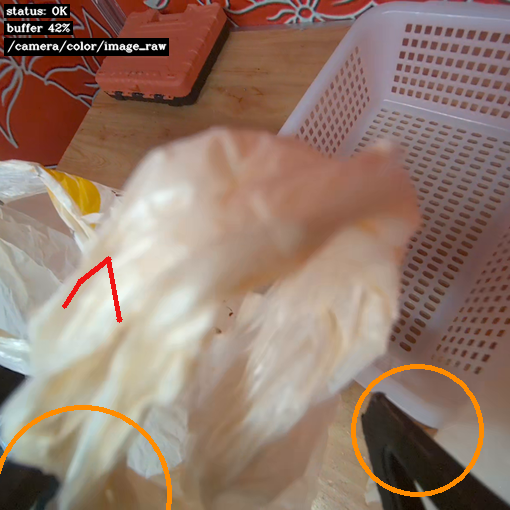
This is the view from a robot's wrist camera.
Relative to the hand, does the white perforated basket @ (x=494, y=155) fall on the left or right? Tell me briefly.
Right for the white perforated basket @ (x=494, y=155).
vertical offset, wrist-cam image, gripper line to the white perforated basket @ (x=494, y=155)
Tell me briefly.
Around 3.1 cm up, I think.
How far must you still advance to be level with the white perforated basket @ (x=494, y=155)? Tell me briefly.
Roughly 27.8 cm.
